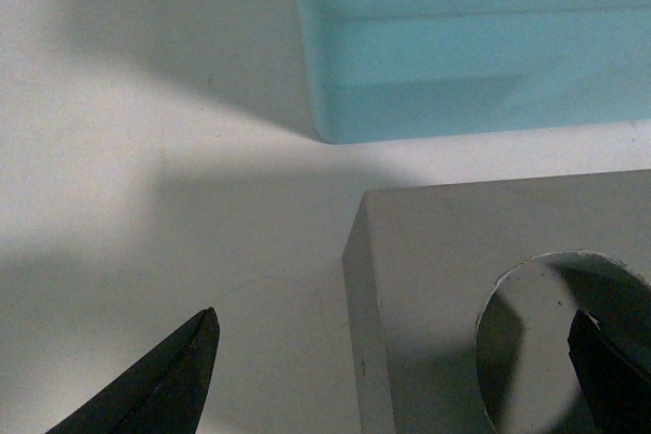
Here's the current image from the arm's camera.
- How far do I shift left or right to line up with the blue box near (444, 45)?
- Right 0.019 m.
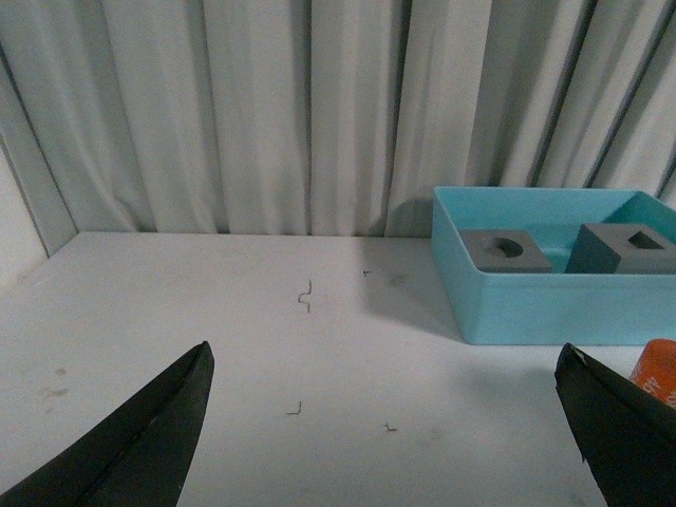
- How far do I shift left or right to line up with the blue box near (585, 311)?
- Right 0.257 m.
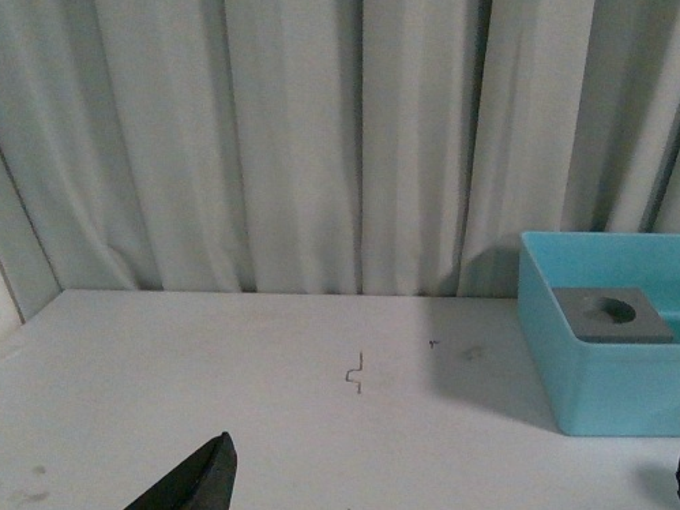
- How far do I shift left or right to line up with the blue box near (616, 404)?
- Right 0.177 m.
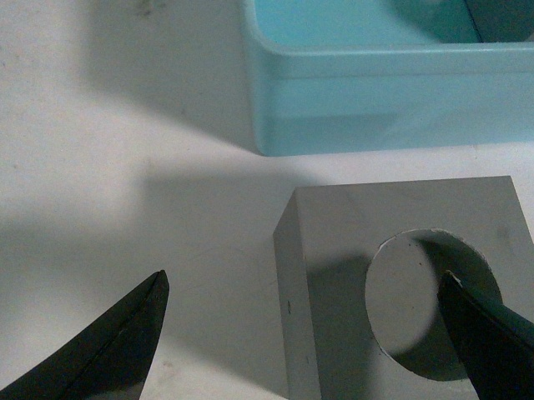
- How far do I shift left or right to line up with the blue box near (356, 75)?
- Right 0.026 m.
